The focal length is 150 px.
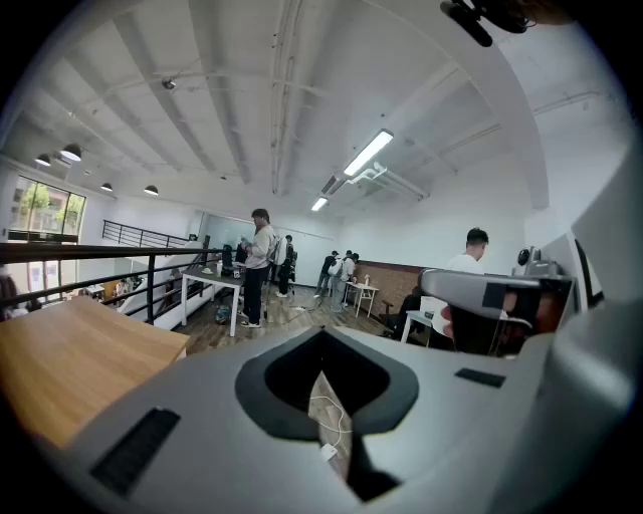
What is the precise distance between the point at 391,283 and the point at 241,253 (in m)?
3.690

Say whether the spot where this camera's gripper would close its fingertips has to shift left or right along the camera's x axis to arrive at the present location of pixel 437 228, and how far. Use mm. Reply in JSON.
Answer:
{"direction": "right", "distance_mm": 1999}

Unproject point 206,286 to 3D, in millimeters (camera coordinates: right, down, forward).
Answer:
(-2561, 729, 2862)

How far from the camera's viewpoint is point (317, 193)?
4.844m

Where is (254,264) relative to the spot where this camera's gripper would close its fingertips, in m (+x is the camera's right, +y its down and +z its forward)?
(-0.919, 0.090, 1.855)

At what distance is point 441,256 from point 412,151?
1829 millimetres

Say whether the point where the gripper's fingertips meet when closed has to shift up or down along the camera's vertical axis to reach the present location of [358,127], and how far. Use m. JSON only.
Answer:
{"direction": "up", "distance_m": 2.089}

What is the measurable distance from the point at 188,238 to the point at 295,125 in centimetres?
527.2

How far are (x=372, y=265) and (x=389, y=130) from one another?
3.156m

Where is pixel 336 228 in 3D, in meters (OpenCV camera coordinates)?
(0.603, -1.058, 6.119)

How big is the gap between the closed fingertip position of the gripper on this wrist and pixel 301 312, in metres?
3.351

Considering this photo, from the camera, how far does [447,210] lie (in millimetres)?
2049

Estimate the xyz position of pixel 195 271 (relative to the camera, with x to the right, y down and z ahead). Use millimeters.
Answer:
(-1687, 235, 1677)

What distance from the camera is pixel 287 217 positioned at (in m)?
5.593

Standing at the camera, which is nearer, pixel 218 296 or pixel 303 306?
pixel 218 296

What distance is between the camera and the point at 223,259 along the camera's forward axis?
9.017 ft

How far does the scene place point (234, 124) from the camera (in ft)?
7.416

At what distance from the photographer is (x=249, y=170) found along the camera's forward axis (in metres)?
4.177

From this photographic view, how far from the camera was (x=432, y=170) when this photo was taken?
2.198 m

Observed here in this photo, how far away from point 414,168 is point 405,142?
1.159 metres

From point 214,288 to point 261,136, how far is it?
10.832 feet

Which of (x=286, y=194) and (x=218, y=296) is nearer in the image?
(x=218, y=296)

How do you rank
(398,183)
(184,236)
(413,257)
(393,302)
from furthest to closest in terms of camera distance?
(184,236), (393,302), (413,257), (398,183)

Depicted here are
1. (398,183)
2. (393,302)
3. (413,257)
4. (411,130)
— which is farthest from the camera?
(393,302)

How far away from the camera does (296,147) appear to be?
9.207 feet

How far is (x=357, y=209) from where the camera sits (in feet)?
15.583
